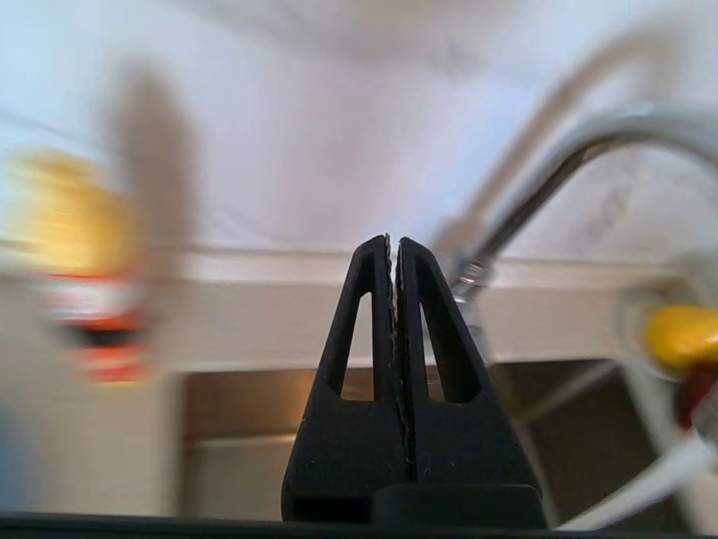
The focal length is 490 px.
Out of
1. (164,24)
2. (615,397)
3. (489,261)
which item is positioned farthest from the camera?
(615,397)

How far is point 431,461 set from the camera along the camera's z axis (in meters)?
0.075

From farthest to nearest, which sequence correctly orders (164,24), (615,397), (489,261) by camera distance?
(615,397) → (489,261) → (164,24)

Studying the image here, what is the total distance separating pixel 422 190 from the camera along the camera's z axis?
441 mm

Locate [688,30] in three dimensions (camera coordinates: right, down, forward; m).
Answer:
(0.234, -0.170, 0.356)

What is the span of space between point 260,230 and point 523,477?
0.393 m

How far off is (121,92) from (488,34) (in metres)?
0.244

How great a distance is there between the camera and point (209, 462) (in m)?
0.441

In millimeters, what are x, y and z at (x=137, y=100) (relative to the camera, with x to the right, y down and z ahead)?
(-146, -112, 316)

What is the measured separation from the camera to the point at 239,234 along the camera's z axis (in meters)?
0.444

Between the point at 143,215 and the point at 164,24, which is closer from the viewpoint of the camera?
the point at 164,24

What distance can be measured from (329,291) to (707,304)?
1.709ft

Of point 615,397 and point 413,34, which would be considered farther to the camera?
point 615,397

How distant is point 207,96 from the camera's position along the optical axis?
12.71 inches

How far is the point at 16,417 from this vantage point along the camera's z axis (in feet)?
1.208

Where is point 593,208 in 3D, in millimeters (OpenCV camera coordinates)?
(245, -64, 520)

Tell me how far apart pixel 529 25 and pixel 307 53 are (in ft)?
0.486

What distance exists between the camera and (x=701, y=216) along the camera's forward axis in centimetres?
57.8

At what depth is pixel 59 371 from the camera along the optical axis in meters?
0.397

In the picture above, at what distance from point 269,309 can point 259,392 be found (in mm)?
82

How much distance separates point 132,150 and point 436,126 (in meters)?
0.229

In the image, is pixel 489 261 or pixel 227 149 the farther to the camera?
pixel 489 261

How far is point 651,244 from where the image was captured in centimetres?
61.2
